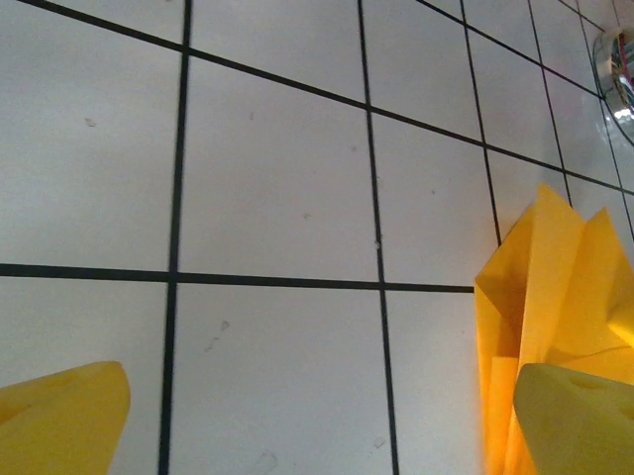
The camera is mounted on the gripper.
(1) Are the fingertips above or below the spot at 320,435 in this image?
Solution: above
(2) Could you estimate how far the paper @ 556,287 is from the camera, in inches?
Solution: 9in
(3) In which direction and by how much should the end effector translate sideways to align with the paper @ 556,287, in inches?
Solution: 6in right
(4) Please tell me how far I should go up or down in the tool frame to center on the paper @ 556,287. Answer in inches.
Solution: 2in down
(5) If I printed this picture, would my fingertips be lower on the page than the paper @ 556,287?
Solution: yes
